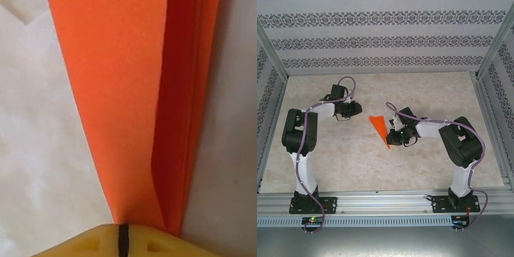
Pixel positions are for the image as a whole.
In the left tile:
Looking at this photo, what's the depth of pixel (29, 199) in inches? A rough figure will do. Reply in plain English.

I'd say 5 inches.

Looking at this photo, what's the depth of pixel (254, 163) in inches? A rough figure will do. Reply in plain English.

I'd say 3 inches.

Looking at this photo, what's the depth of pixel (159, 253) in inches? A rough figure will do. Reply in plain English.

I'd say 3 inches.

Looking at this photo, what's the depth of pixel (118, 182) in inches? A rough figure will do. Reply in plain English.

I'd say 3 inches.

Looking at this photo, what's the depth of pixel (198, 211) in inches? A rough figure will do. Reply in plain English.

I'd say 3 inches.

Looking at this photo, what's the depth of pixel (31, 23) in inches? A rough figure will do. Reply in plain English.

I'd say 4 inches.

